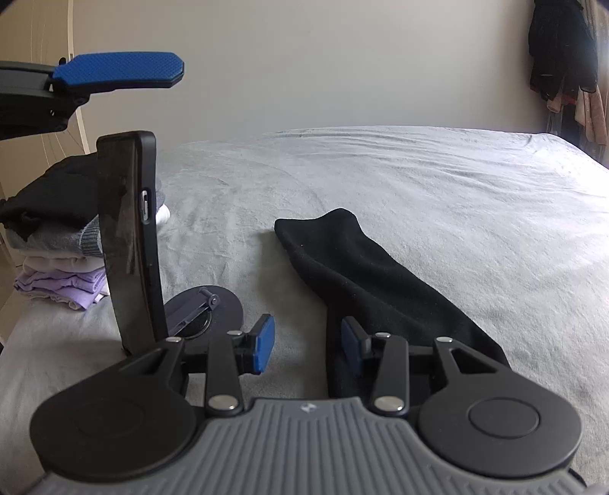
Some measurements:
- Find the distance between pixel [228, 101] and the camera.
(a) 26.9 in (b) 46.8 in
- b
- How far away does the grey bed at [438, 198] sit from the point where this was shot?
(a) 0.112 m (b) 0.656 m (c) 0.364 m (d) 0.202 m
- c
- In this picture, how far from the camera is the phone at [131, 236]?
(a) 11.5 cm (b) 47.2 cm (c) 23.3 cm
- a
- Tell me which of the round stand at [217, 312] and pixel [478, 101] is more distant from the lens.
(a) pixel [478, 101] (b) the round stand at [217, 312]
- a
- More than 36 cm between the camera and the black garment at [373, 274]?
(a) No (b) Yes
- a
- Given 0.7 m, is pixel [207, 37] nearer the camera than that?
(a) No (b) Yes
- a
